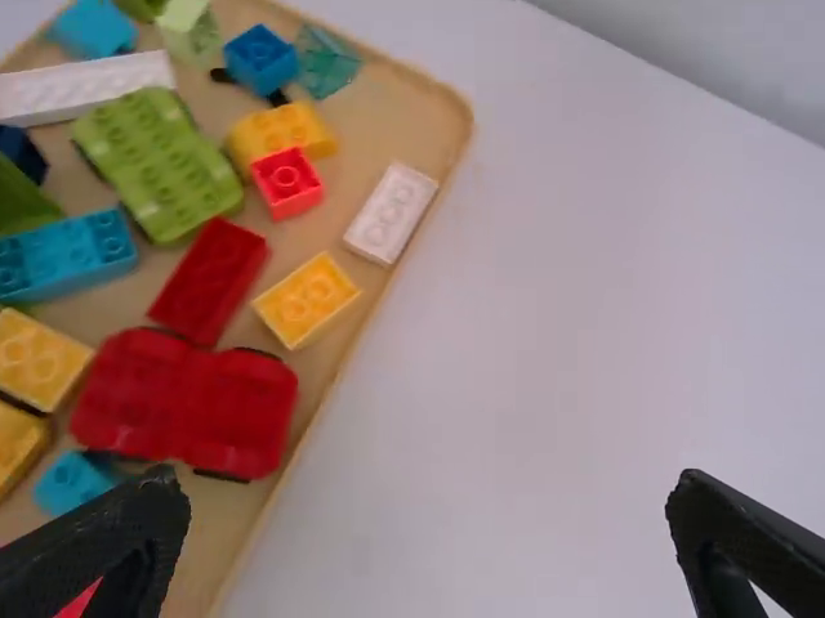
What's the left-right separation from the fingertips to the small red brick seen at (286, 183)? For the small red brick seen at (286, 183): 0.081 m to the left.
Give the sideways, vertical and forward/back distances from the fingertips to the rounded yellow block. Approximately 0.085 m to the left, 0.038 m up and 0.244 m forward.
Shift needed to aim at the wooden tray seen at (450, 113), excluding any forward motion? You'd go 0.018 m to the right and 0.044 m up.
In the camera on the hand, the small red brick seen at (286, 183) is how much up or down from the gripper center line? 0.012 m up relative to the gripper axis.
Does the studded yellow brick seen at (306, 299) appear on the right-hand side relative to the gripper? No
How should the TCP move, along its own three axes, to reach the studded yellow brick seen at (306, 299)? In the gripper's frame, the offset from the fingertips to the studded yellow brick seen at (306, 299) is 0.062 m to the left, 0.036 m down and 0.168 m forward.
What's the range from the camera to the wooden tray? Close to 0.345 m.
